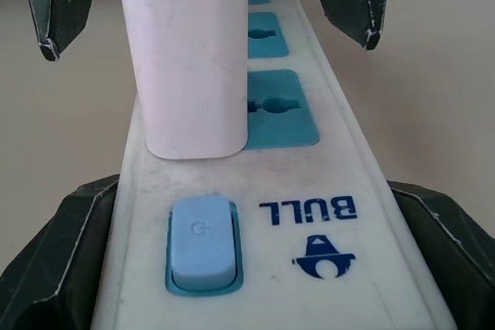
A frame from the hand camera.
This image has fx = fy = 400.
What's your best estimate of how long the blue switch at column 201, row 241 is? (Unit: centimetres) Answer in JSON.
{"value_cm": 1.7}
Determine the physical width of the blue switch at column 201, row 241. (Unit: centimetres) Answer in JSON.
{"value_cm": 1.1}
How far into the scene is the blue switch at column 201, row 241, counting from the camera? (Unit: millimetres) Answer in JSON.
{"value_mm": 69}
